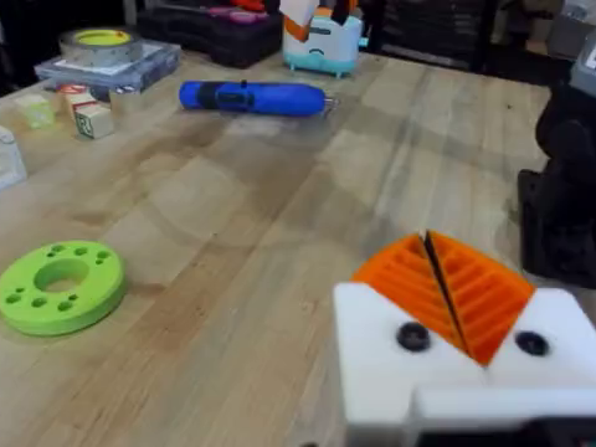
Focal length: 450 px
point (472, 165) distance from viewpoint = 0.586 metres
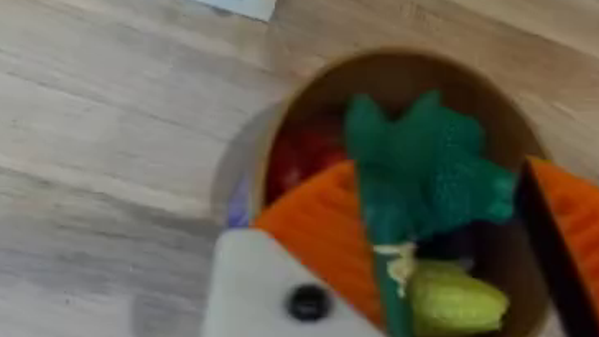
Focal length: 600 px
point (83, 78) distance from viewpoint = 0.307 metres
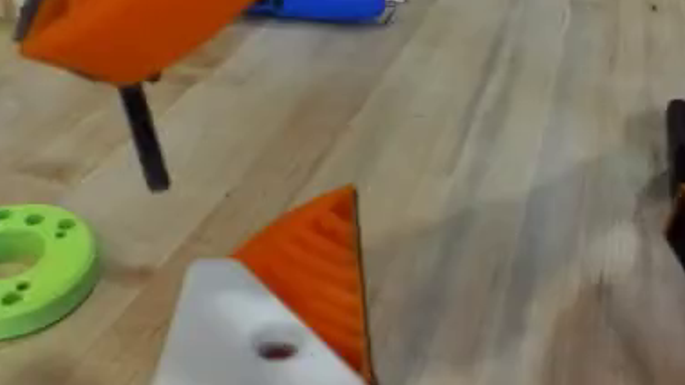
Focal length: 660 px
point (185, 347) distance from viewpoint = 0.129 metres
